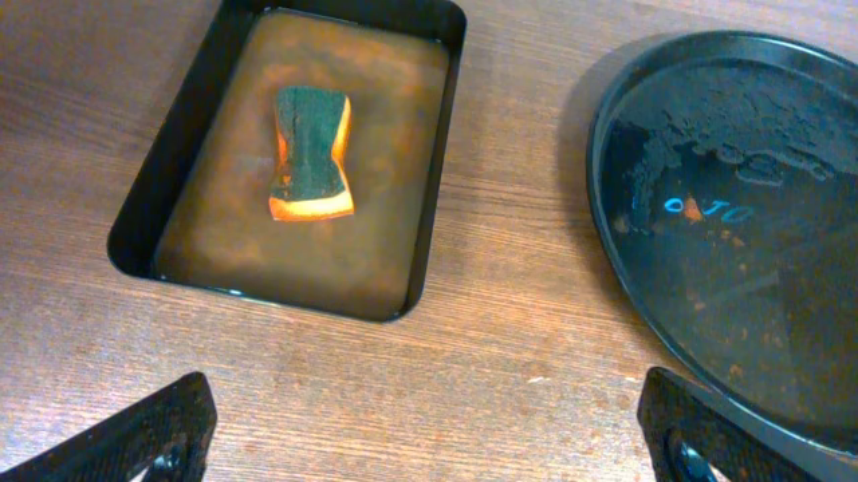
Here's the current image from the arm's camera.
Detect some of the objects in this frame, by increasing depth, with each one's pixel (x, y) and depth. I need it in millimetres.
1. black baking tray: [134, 236], 266 mm
2. black baking tray: [723, 165], 368 mm

